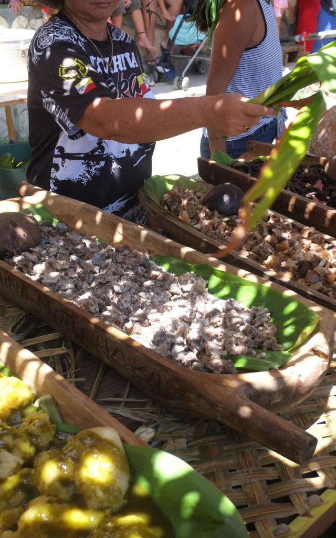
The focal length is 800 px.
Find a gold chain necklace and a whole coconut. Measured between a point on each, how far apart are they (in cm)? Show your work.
Gold chain necklace: at (93, 43), depth ≈ 223.4 cm
Whole coconut: at (224, 199), depth ≈ 237.2 cm
Offset across the image ≈ 56.5 cm
Depth offset = 237.2 - 223.4 = 13.8 cm
Total distance = √(offset across the image² + depth offset²) = √(56.5² + 13.8²) = 58.2 cm
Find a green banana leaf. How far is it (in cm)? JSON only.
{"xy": [234, 287], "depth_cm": 192.4}
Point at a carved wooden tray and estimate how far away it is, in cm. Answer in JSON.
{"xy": [285, 197], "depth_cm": 245.4}
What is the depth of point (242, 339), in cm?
178.5
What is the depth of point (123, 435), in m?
1.549
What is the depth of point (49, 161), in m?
2.327
